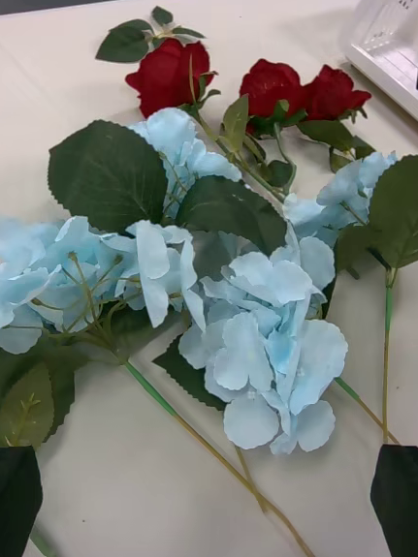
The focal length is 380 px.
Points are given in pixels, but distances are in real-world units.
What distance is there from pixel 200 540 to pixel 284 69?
0.437 m

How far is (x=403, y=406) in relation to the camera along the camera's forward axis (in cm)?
34.5

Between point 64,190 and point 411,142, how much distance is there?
0.530 meters

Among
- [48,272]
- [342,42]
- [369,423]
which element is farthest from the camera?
[342,42]

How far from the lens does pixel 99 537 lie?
0.235 meters

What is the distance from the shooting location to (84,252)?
24.3cm

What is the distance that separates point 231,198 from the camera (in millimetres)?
318

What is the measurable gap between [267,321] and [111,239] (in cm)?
11.5

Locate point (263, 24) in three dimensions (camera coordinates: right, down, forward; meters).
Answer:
(0.088, -0.410, 0.597)

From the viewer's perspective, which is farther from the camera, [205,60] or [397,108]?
[397,108]

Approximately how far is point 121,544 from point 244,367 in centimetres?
13.2

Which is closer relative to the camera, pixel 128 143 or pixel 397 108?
pixel 128 143

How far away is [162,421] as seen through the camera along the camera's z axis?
0.276 metres

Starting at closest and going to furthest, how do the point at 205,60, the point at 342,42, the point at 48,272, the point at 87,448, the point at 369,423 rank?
1. the point at 48,272
2. the point at 87,448
3. the point at 369,423
4. the point at 205,60
5. the point at 342,42

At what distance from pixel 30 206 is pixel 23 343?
14.8 centimetres

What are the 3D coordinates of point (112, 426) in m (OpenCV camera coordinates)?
(-0.067, 0.103, 0.265)

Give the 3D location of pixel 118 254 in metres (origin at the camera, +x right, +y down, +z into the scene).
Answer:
(-0.062, -0.017, 0.260)

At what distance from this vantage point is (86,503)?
240 millimetres

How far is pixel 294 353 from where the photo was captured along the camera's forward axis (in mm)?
227

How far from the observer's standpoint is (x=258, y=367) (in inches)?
9.53

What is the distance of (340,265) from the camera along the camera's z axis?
32.7 cm

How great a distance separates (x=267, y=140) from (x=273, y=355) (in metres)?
0.315

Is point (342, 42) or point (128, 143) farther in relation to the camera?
point (342, 42)
